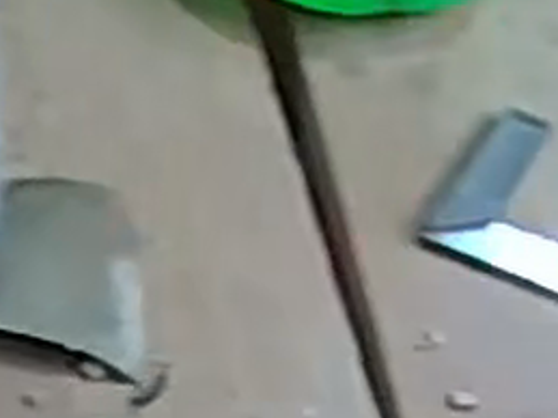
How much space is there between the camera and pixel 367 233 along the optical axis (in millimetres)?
736

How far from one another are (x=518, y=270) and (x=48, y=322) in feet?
0.695

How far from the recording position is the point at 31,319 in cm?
67.3

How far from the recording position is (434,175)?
0.772 metres

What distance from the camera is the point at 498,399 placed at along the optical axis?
0.675 meters

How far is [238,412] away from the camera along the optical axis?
0.655 meters

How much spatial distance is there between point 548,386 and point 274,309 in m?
0.120

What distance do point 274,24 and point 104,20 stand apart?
9.0cm

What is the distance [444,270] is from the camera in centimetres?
72.5

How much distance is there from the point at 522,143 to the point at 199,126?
0.160 metres

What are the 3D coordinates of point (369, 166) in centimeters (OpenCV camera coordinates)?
(4.3, -2.0, 77.3)

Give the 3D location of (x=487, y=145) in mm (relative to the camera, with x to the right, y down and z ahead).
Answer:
(103, -31, 794)

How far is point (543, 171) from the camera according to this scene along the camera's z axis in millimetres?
787

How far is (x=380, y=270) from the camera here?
720 millimetres

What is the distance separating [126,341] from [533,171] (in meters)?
0.229

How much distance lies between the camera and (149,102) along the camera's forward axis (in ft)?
2.674

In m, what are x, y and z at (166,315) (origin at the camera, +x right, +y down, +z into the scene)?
(-0.047, 0.045, 0.686)
